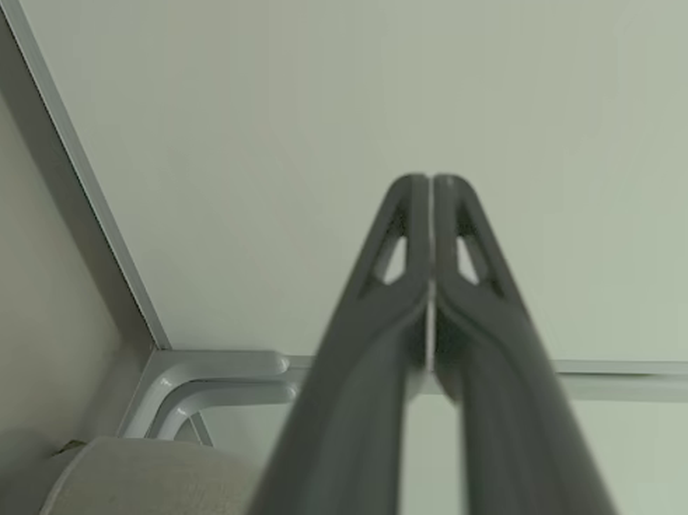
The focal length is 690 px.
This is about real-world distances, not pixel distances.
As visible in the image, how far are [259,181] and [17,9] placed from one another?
281mm

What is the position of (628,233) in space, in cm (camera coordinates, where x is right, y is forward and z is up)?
(30.3, 70.4, 2.6)

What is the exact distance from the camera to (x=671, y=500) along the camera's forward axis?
1061 millimetres

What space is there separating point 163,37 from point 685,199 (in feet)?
1.75

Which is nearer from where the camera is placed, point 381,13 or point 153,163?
point 381,13

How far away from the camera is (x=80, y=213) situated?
89.3 centimetres

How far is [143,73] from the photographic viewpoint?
2.163ft

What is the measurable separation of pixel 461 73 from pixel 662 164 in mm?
219

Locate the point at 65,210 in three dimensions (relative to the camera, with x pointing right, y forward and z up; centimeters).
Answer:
(-33.4, 85.8, 6.0)

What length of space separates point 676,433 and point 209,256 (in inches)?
26.46

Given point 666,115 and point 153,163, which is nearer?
point 666,115

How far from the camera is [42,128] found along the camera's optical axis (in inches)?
31.63

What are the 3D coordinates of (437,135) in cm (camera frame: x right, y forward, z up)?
(9.4, 65.6, 12.1)

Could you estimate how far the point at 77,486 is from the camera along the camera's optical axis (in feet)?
2.24

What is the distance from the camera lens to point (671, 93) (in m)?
0.57

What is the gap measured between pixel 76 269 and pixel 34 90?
0.752 ft

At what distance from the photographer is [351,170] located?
2.315 ft

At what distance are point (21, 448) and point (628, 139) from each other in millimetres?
722

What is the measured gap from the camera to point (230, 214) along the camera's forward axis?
0.78 metres

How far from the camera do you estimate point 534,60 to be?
577 millimetres

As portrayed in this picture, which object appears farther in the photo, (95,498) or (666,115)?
(95,498)
